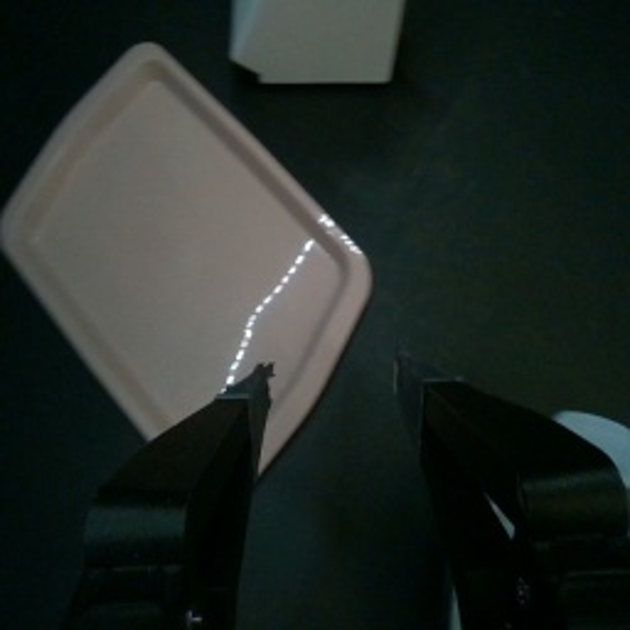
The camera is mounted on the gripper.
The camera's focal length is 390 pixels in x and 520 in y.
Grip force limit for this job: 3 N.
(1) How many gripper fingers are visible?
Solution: Two gripper fingers are visible.
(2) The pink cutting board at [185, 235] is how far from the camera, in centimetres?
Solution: 23.4 cm
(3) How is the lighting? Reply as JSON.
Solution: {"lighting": "dim"}
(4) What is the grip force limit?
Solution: The grip force limit is 3 N.
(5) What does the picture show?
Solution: A dark gripper reaches over a black surface holding a pinkish-beige tray, with a pale object at the top and another pale object partly hidden at the lower right.
